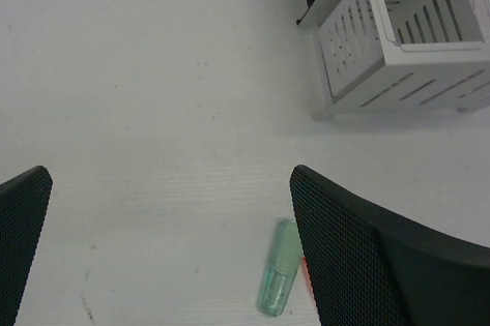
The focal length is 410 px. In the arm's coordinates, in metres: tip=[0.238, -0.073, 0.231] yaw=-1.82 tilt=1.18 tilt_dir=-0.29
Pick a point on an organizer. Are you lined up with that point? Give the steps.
Organizer: pixel (410, 23)
Where the gripper would land if lowered straight down: (153, 237)
Gap right in the picture ≈ 0.239 m
Gap up in the picture ≈ 0.192 m
Picture right, in the arm's axes = (cos(yaw), sin(yaw)) = (cos(-1.82), sin(-1.82)) = (-0.247, -0.969)
Picture up, in the arm's axes = (-sin(yaw), cos(yaw)) = (0.969, -0.247)
Move = gap right · picture right + gap up · picture up = 0.239 · (-0.247, -0.969) + 0.192 · (0.969, -0.247) = (0.127, -0.279) m
Target = tip + move = (0.238, -0.073) + (0.127, -0.279) = (0.365, -0.352) m
Length of the move = √(0.127² + (-0.279)²) = 0.307 m
Lined up (within 0.02 m)? 0.307 ≥ 0.02, so no
